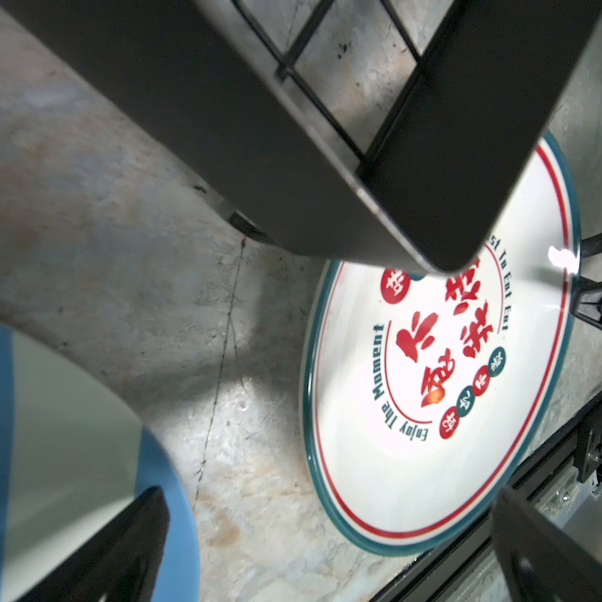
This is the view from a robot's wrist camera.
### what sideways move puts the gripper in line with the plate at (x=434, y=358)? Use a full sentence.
The lateral shift required before the jaws line up with the plate at (x=434, y=358) is 5.3 centimeters right.

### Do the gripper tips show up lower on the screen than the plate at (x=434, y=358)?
Yep.

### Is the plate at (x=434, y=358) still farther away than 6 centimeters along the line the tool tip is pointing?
Yep

